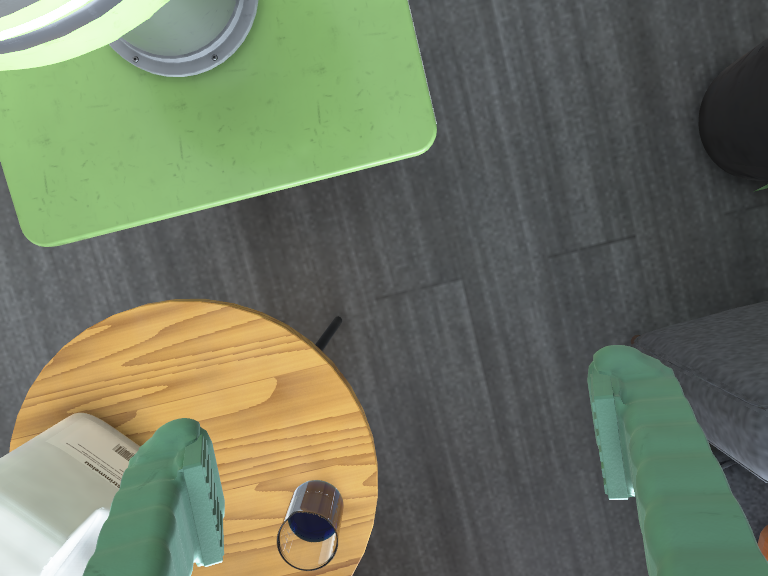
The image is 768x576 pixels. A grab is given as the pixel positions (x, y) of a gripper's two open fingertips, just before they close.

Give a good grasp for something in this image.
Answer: [[281, 500], [350, 514]]

